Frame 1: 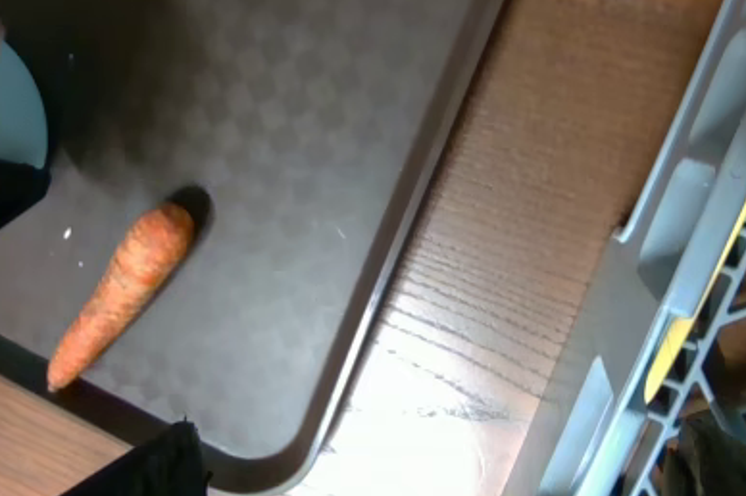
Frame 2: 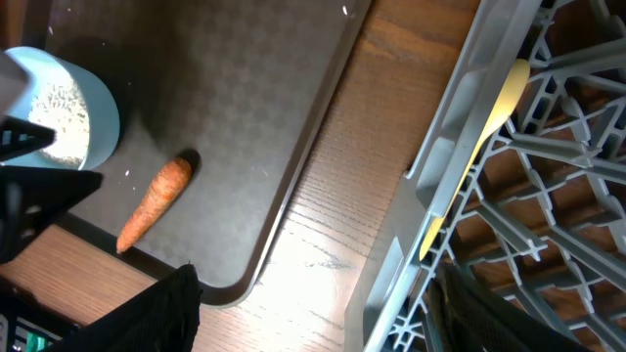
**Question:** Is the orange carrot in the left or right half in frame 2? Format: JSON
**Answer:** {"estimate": "left"}

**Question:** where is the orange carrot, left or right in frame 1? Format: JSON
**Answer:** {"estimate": "left"}

